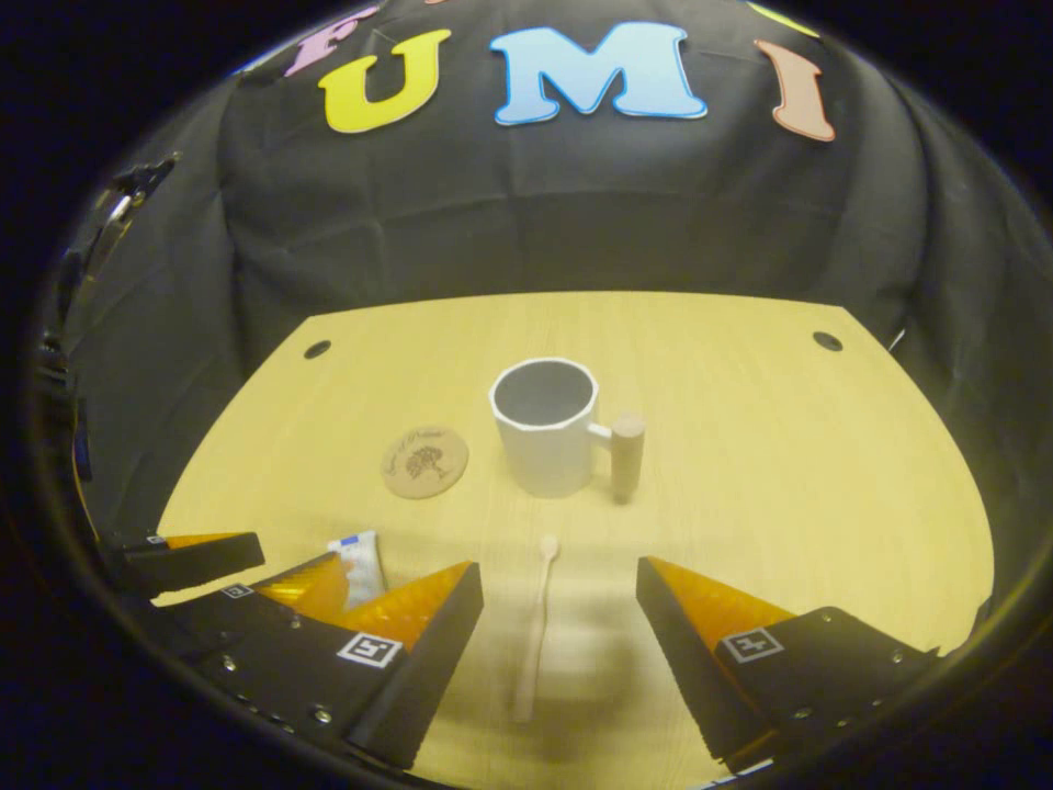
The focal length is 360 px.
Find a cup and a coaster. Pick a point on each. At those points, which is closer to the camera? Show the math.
Cup: at (546, 428), depth ≈ 21.8 cm
Coaster: at (425, 462), depth ≈ 32.0 cm
Comparison: 21.8 < 32.0
Closer to the camera: cup
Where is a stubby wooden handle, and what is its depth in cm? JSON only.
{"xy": [626, 455], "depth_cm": 22.5}
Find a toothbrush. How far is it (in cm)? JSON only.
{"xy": [530, 678], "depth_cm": 18.7}
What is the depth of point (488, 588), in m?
0.238
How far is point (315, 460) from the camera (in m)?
0.333
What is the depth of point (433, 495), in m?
0.298
